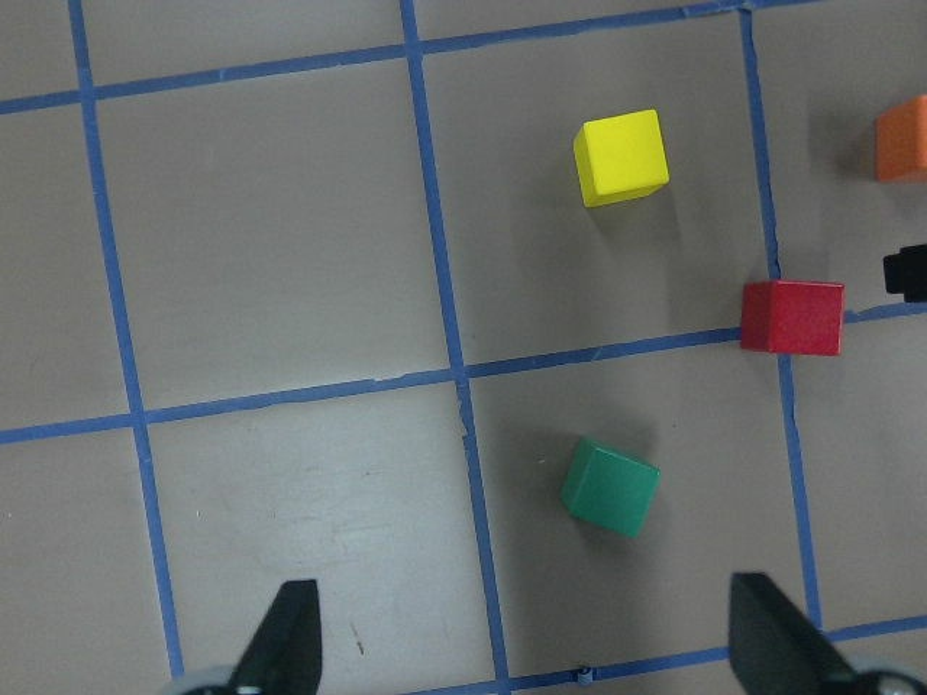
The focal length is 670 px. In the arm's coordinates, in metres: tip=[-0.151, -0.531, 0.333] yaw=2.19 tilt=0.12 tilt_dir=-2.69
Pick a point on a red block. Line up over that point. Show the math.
Red block: at (793, 317)
Spot straight below the gripper: (479, 431)
Offset right in the picture ≈ 0.210 m
Offset up in the picture ≈ 0.078 m
Picture right, in the arm's axes = (cos(yaw), sin(yaw)) = (cos(2.19), sin(2.19)) = (-0.580, 0.814)
Picture up, in the arm's axes = (-sin(yaw), cos(yaw)) = (-0.814, -0.580)
Move = offset right · picture right + offset up · picture up = 0.210 · (-0.580, 0.814) + 0.078 · (-0.814, -0.580) = (-0.185, 0.126) m
Target = tip + move = (-0.151, -0.531) + (-0.185, 0.126) = (-0.336, -0.405) m
Length of the move = √((-0.185)² + 0.126²) = 0.224 m
Lined up before moving (within 0.02 m)? 0.224 ≥ 0.02, so no
